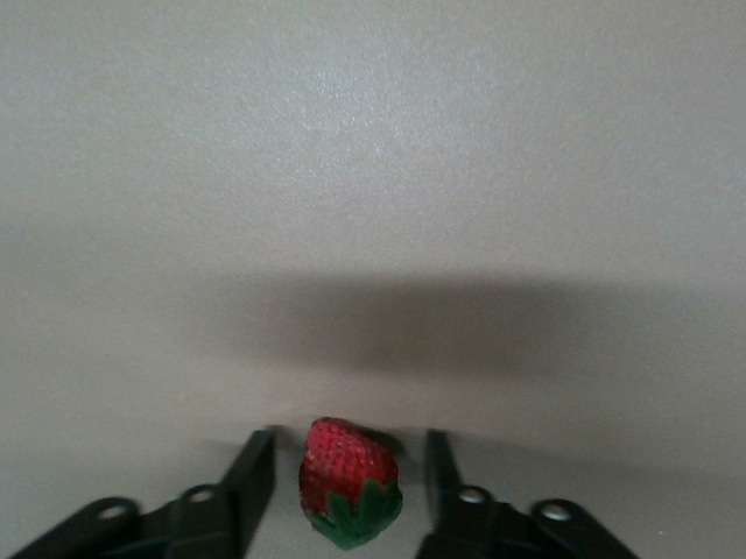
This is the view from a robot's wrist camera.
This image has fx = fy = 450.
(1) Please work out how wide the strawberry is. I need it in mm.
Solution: 33
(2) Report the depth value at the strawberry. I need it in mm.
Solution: 133
